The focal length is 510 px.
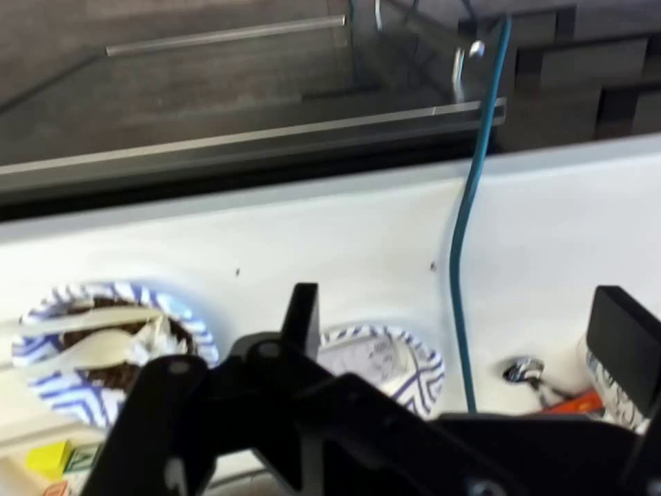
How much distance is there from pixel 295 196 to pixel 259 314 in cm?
11.2

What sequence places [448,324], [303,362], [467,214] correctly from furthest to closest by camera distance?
[448,324] → [467,214] → [303,362]

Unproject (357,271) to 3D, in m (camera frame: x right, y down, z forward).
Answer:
(0.022, 0.019, 0.417)

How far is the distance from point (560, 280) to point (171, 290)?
331mm

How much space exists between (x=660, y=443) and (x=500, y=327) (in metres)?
0.402

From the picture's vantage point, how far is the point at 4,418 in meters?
0.478

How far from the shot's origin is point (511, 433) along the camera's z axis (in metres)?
0.090

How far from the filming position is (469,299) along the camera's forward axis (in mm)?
441

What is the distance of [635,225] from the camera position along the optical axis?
41.0 centimetres

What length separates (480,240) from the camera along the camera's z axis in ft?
1.341

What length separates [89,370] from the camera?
44.2 centimetres

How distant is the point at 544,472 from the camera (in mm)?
81

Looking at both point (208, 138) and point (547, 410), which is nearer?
point (208, 138)

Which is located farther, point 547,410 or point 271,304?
point 547,410

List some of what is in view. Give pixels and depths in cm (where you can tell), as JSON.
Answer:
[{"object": "patterned bowl", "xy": [77, 398], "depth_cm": 43.0}, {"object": "crumpled napkin", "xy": [154, 337], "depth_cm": 40.4}, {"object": "counter", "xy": [326, 238], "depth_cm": 39.9}, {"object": "blue cable", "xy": [455, 269]}]

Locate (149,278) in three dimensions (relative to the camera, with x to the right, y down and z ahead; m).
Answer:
(-0.143, 0.024, 0.409)

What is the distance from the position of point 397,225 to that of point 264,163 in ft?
0.381

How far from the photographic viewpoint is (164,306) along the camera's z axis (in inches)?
14.97
